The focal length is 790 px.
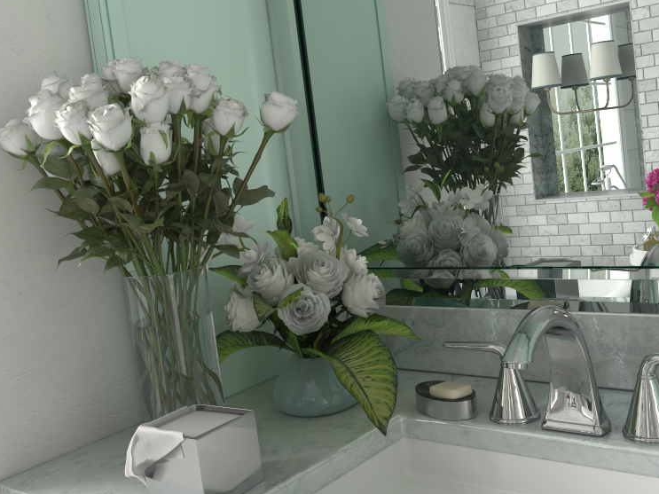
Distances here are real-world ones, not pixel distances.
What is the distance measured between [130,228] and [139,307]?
5.1 inches

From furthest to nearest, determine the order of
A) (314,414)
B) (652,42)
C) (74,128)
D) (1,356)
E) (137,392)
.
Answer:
1. (137,392)
2. (314,414)
3. (1,356)
4. (652,42)
5. (74,128)

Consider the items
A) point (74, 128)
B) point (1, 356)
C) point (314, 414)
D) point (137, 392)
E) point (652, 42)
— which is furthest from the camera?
point (137, 392)

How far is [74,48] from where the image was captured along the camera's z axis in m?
1.40

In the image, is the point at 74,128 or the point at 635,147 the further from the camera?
the point at 635,147

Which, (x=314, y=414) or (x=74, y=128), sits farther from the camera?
(x=314, y=414)

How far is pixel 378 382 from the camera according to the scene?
4.20 feet

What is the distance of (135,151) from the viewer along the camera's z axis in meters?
1.13

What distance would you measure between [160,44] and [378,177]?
50cm

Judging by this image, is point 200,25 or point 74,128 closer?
point 74,128

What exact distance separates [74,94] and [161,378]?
45 cm

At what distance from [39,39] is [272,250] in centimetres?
63

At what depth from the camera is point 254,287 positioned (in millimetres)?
1371

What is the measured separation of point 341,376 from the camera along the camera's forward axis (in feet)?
4.15

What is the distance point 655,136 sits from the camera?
4.06ft

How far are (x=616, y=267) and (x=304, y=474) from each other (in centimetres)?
62

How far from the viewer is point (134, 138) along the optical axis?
1205 millimetres

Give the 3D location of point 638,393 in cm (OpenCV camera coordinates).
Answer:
(44, 21, 113)

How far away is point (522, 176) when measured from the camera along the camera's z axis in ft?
4.58

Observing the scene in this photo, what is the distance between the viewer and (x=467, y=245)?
1.49 meters

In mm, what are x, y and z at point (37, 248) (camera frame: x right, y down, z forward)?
(-495, 2, 1345)

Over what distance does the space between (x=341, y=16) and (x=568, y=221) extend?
0.62 meters

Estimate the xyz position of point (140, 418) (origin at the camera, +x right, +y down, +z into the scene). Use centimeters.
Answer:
(-36, 32, 150)
